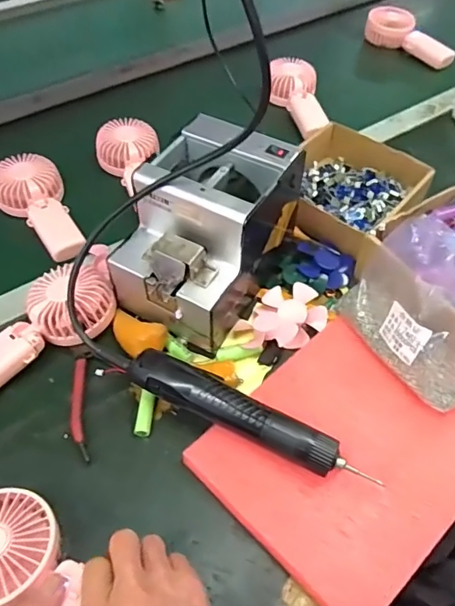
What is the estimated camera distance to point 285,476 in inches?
16.59

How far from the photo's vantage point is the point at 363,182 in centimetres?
64.4

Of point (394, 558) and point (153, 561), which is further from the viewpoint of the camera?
point (394, 558)

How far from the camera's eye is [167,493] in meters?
0.429

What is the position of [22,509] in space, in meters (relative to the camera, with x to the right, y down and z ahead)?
(-0.160, 0.161, 0.377)

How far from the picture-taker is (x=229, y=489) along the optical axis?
42.5cm

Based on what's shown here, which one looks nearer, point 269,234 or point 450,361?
point 450,361

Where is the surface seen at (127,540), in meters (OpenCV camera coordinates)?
(-0.070, 0.165, 0.336)

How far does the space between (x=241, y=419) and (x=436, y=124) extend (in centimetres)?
59.7

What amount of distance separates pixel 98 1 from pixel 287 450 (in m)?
1.030

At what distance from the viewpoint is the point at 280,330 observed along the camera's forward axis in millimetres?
502

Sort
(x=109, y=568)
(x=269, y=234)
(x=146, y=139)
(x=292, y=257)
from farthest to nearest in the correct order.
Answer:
1. (x=146, y=139)
2. (x=292, y=257)
3. (x=269, y=234)
4. (x=109, y=568)

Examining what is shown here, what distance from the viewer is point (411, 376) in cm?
47.2

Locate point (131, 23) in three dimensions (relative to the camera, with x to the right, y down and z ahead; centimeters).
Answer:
(-20.5, -59.5, 106.2)

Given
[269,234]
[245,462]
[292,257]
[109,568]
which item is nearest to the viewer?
[109,568]

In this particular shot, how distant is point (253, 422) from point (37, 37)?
104.2 cm

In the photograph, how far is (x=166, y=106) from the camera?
3.061 ft

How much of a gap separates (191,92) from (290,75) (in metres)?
0.230

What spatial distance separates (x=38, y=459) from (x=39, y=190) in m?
0.345

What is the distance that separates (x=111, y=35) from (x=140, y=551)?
1.070 m

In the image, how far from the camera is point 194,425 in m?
0.462

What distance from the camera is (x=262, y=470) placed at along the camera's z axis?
427 millimetres

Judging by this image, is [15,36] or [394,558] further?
[15,36]
